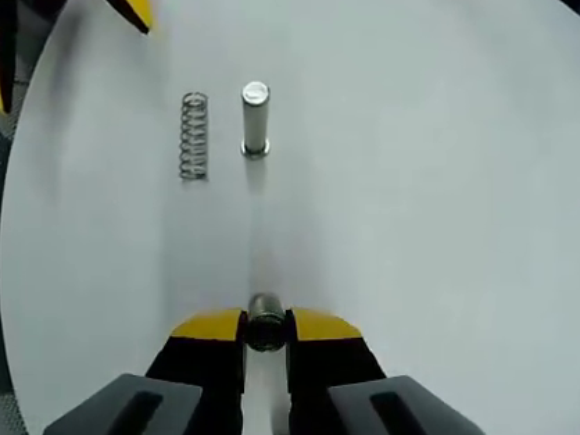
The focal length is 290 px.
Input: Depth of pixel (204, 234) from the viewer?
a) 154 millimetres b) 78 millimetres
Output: a)
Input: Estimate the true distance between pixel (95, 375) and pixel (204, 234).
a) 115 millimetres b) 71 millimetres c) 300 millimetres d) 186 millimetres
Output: a)
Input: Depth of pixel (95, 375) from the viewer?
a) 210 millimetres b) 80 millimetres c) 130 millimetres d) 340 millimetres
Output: c)
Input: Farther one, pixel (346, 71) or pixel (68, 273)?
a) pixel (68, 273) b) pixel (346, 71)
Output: b)
